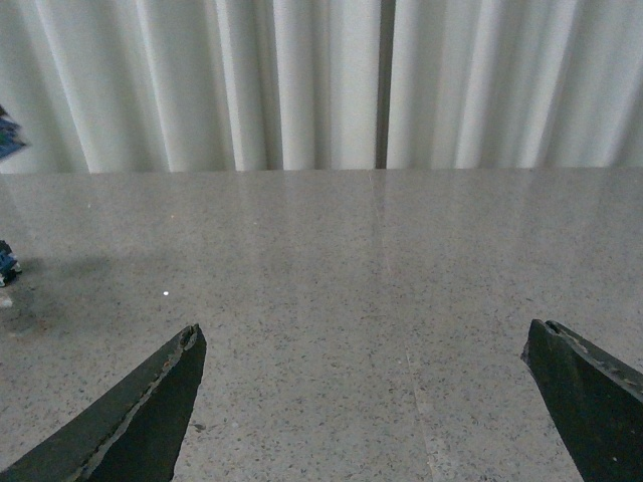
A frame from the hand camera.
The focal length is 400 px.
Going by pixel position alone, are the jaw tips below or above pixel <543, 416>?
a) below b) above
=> b) above
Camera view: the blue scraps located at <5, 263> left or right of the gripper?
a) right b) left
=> b) left
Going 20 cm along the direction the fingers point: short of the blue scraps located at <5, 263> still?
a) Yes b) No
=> a) Yes
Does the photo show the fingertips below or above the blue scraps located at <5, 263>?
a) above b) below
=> b) below
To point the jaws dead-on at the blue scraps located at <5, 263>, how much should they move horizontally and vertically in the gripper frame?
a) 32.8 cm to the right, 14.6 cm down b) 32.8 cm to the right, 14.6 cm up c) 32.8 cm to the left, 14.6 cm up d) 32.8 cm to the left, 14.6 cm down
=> d) 32.8 cm to the left, 14.6 cm down
